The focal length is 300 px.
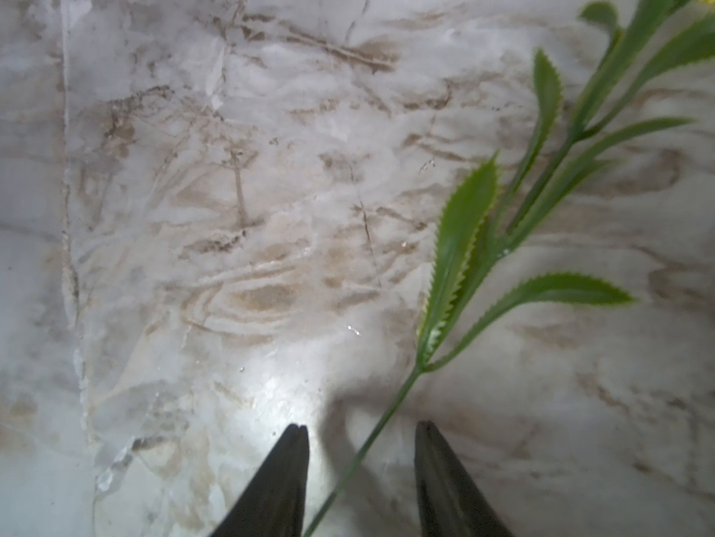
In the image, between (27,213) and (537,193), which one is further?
(27,213)

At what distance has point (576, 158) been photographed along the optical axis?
0.096 metres

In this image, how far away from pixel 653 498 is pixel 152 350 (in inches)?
6.94

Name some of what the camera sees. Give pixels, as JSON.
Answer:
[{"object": "leaves", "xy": [453, 261]}]

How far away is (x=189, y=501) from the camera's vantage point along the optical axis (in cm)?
11.6

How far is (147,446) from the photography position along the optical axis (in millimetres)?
123

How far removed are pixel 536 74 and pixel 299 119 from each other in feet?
0.290

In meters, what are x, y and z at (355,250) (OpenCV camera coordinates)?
(-0.001, -0.006, 0.111)

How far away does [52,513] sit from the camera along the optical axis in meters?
0.131

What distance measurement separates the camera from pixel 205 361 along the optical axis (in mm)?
121

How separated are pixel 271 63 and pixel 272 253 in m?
0.079

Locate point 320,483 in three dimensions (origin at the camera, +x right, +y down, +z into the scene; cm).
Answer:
(-1.3, 6.9, 10.4)

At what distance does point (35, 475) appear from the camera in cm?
13.6

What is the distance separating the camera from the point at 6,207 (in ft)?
0.536

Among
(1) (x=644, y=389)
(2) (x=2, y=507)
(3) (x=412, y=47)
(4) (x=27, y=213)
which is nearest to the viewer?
(1) (x=644, y=389)

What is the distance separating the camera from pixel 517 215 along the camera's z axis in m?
0.099

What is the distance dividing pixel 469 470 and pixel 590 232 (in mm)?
79

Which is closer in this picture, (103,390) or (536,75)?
(536,75)
